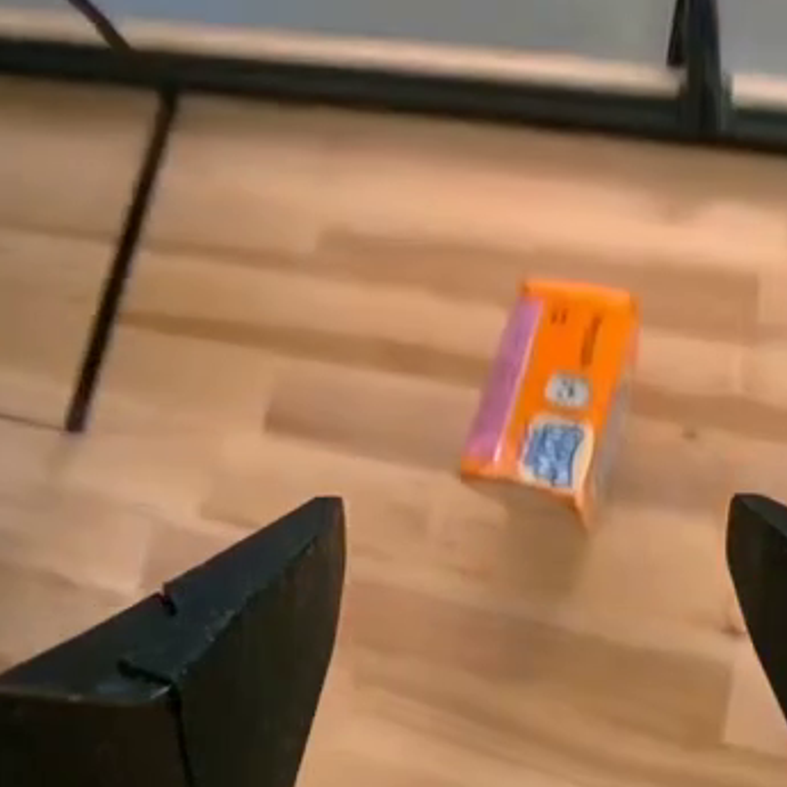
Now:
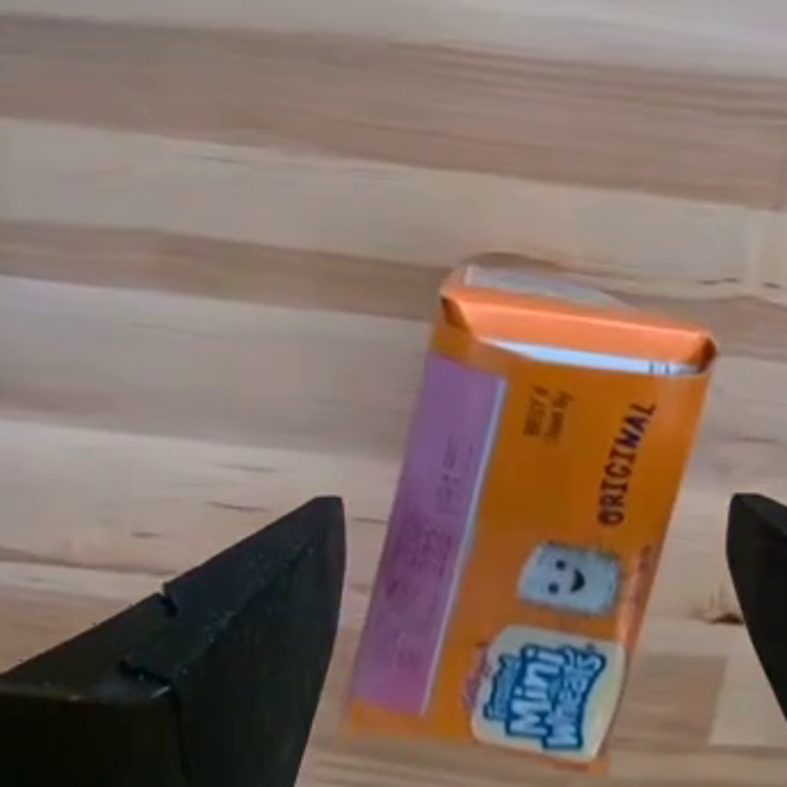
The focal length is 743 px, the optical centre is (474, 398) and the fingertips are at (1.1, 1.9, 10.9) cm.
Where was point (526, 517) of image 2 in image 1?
[550, 357]
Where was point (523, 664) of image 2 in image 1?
[544, 434]
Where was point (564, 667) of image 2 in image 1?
[563, 436]
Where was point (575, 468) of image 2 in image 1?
[571, 336]
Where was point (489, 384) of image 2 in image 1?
[536, 305]
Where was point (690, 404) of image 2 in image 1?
[624, 321]
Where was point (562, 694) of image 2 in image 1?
[563, 454]
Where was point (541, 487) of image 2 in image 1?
[556, 343]
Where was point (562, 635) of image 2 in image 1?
[562, 419]
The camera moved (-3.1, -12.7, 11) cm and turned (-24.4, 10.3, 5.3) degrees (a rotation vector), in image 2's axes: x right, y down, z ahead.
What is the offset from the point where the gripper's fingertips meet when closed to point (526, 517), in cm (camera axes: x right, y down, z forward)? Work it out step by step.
Match in image 1: (550, 357)
Lens distortion: small
Corrected for the turn = (550, 357) rotated by (24.4, -10.3, -5.3) degrees = (394, 9)
Shift in y = 9 − 517 = -508 px
Pixels from centre = 9 − 398 = -389 px
Depth = (focal length × move down − pixels from centre × move ahead) / shift = (743 × (-12.7) − (-389) × 11) / (-508) = (-9436.1 − (-4279)) / (-508) = -5157.1 / (-508) = 10.2 cm
Right of the camera = (x − centre x) × depth / focal length = (526 − 474) × 10.2 / 743 = 0.7 cm
Down from the camera = (y − centre y) × depth / focal length = (517 − 398) × 10.2 / 743 = 1.6 cm
From the fingertips = (right, down, depth) − fingertips = (0.7, 1.6, 10.2) − (1.1, 1.9, 10.9) = (-0.4, -0.3, -0.7) cm
Between the fingers? yes
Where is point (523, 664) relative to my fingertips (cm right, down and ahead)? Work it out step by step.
Match in image 1: (544, 434)
Lens distortion: small
Corrected for the turn = (544, 434) rotated by (24.4, -10.3, -5.3) degrees = (396, 102)
Shift in y = 102 − 664 = -562 px
Pixels from centre = 102 − 398 = -296 px
Depth = (focal length × move down − pixels from centre × move ahead) / shift = (743 × (-12.7) − (-296) × 11) / (-562) = (-9436.1 − (-3256)) / (-562) = -6180.1 / (-562) = 11.0 cm
Right of the camera = (x − centre x) × depth / focal length = (523 − 474) × 11.0 / 743 = 0.7 cm
Down from the camera = (y − centre y) × depth / focal length = (664 − 398) × 11.0 / 743 = 3.9 cm
From the fingertips = (right, down, depth) − fingertips = (0.7, 3.9, 11.0) − (1.1, 1.9, 10.9) = (-0.4, 2.0, 0.1) cm
Between the fingers? no
